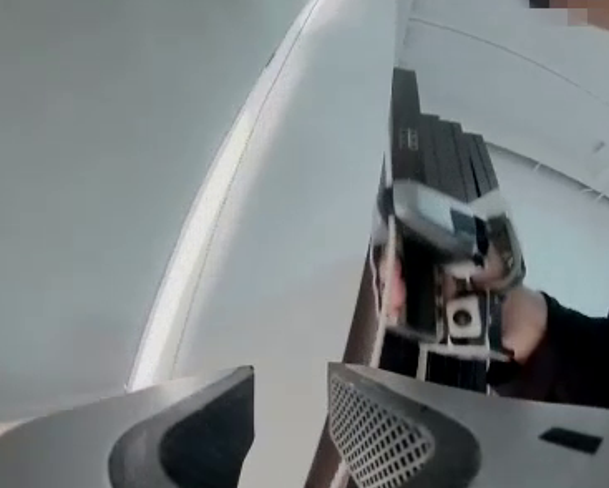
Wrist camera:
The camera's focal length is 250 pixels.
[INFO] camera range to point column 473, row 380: 37.2 centimetres.
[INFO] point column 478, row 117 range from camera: 155.9 centimetres.
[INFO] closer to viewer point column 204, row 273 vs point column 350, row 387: Point column 350, row 387.
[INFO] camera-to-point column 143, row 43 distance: 20.3 centimetres.
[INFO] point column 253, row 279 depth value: 29.8 centimetres.
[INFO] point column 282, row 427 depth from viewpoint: 23.9 centimetres.
